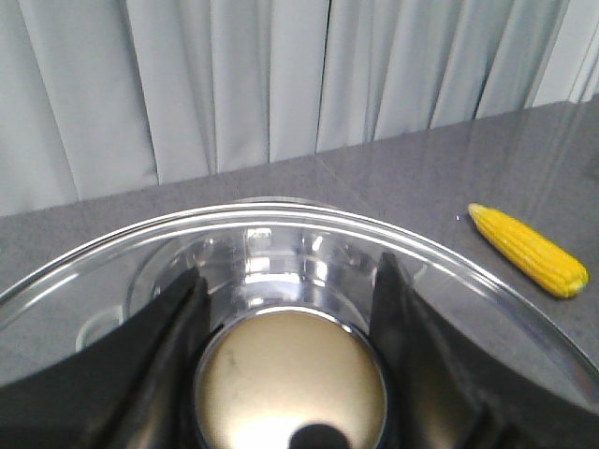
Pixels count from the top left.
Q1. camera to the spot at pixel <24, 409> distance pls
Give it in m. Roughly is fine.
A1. 0.06 meters

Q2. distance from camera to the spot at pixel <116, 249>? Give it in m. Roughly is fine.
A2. 0.18 meters

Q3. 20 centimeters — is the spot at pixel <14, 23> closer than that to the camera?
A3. no

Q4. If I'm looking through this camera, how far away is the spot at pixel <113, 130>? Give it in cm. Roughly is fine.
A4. 64 centimeters

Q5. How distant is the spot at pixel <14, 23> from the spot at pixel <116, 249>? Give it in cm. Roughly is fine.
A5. 48 centimeters

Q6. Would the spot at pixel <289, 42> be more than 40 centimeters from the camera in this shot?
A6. yes

